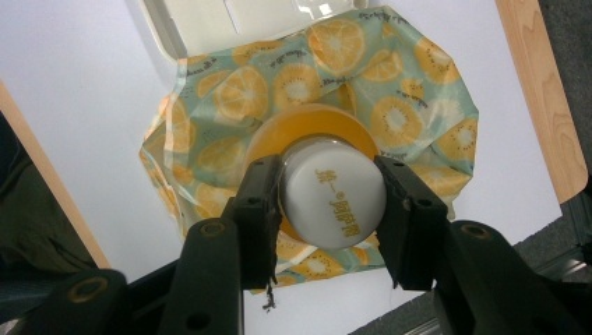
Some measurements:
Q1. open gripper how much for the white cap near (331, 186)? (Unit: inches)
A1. 1.2

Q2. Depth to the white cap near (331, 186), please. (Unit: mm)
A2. 91

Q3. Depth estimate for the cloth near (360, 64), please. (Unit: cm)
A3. 26.3

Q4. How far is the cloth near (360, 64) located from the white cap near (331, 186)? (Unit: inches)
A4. 8.0

